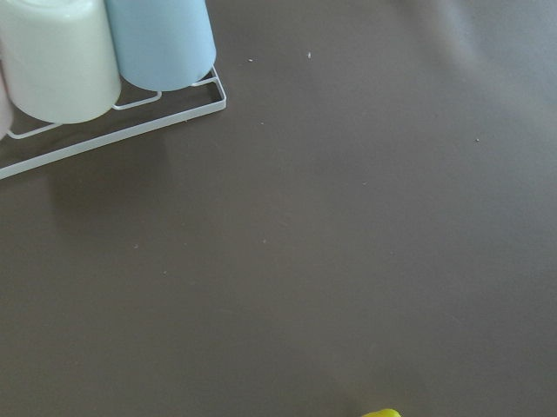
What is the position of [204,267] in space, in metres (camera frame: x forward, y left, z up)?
(0.348, 0.064, -0.048)

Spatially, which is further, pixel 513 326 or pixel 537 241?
pixel 537 241

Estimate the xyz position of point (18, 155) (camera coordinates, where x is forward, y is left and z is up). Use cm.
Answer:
(35.4, 22.8, 4.9)

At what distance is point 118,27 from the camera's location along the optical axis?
0.848ft

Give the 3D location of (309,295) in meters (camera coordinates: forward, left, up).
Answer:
(0.353, -0.027, -0.074)

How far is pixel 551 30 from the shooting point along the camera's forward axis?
48.2 centimetres

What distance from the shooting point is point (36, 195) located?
0.347 m

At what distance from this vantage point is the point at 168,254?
34.7 cm

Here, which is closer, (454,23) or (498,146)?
(498,146)

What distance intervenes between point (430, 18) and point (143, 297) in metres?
0.427

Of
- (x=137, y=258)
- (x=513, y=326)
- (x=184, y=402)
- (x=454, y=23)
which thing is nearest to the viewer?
(x=184, y=402)

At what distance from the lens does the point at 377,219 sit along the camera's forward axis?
382 mm

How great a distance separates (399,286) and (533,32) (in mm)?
358

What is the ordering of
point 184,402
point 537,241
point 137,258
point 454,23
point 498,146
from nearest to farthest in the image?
point 184,402 → point 137,258 → point 537,241 → point 498,146 → point 454,23

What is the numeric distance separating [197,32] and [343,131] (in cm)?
18.0

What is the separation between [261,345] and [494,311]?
0.217 m

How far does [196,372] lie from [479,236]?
0.288m

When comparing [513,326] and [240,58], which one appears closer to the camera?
[513,326]

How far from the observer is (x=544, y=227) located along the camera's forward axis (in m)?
0.404

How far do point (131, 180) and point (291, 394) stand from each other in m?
0.229

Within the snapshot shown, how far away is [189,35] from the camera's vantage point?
27.2 cm

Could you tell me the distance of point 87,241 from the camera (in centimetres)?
34.1

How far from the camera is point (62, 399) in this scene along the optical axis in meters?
0.306
